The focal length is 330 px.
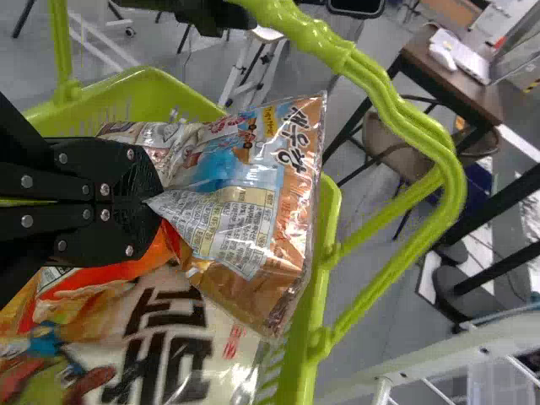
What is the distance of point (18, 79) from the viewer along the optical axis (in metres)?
1.51

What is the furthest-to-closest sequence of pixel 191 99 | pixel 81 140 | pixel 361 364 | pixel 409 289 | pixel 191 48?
pixel 191 48 → pixel 409 289 → pixel 361 364 → pixel 191 99 → pixel 81 140

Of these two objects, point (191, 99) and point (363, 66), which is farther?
point (191, 99)

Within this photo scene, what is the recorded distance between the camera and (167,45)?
7.125ft

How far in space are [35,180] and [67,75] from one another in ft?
0.70

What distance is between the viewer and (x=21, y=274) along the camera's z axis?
0.327ft

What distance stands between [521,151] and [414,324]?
3.42 m

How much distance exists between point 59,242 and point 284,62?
1.27 m

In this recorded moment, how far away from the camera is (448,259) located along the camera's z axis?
2.05 m

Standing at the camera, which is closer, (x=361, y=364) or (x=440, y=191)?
(x=361, y=364)

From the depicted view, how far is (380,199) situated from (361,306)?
203.2 centimetres

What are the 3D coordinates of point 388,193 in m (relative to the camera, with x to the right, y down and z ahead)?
(0.764, -0.046, 2.213)

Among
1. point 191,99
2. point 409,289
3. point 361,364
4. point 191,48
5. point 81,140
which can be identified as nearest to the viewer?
point 81,140

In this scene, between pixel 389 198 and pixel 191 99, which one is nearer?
pixel 191 99

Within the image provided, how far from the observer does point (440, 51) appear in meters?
1.00

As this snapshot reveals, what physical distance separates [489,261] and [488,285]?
258 millimetres

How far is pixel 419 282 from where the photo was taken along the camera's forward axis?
1855mm

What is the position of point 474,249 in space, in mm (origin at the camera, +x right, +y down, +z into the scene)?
(1389, 339, 2282)

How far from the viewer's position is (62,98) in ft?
0.88

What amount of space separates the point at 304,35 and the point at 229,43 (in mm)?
2666

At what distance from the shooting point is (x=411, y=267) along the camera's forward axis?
6.250 feet

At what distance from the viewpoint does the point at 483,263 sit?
221.7cm

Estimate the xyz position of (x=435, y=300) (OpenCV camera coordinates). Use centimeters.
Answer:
(88.9, 55.2, 181.3)
